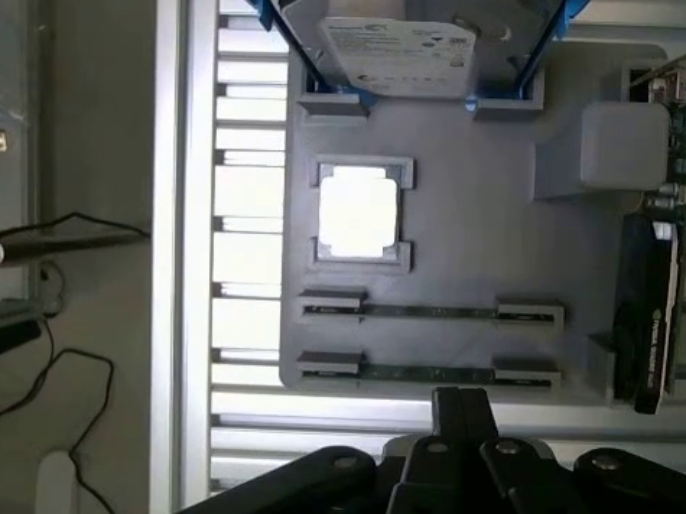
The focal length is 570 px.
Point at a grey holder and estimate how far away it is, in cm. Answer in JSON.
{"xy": [459, 215], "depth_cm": 32.6}
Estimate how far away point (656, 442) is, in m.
0.33
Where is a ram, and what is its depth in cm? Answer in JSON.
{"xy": [432, 371], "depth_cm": 32.8}
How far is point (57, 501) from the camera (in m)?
1.18
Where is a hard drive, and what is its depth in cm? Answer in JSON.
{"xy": [410, 44], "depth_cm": 22.9}
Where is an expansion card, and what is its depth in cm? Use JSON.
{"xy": [647, 301], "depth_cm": 25.9}
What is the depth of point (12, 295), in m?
1.07
